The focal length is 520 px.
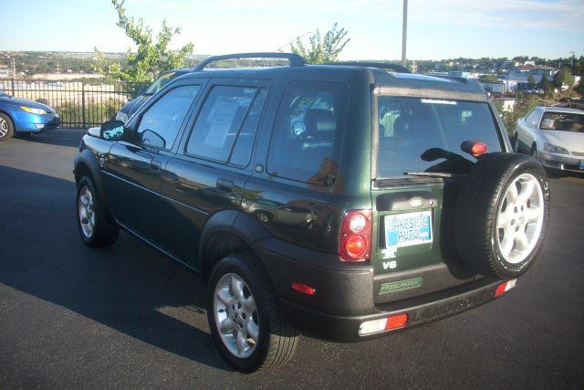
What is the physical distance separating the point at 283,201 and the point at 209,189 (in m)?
0.77

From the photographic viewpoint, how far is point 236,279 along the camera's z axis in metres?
3.23

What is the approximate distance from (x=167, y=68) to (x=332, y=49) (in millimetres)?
6802

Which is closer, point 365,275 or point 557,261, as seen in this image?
point 365,275

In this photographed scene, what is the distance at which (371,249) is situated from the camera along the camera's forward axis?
271 cm

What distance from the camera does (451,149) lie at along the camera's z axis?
3.25 meters

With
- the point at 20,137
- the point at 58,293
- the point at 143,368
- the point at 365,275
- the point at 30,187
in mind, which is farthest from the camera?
the point at 20,137

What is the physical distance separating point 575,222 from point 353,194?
20.4 ft

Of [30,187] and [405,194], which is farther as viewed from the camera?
[30,187]

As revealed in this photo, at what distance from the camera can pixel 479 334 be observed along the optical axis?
3.90 metres

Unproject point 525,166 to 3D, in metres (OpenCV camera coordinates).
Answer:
(1.33, -0.16, 2.98)

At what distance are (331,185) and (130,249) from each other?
3511 mm

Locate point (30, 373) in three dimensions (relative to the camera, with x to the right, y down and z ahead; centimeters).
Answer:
(-158, 108, 315)

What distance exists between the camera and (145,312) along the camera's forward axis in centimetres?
405

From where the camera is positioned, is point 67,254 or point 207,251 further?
point 67,254

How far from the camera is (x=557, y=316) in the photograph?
14.0ft

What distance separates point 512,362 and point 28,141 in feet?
44.3

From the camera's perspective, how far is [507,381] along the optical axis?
10.7ft

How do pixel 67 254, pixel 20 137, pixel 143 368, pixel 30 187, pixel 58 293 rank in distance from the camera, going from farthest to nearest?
pixel 20 137 > pixel 30 187 > pixel 67 254 > pixel 58 293 > pixel 143 368

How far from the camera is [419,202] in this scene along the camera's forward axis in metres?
2.85

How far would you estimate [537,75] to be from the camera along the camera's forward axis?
38906mm

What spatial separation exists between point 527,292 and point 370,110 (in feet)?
9.73

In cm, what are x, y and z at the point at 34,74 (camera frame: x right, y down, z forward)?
(-2554, -1193, 5159)
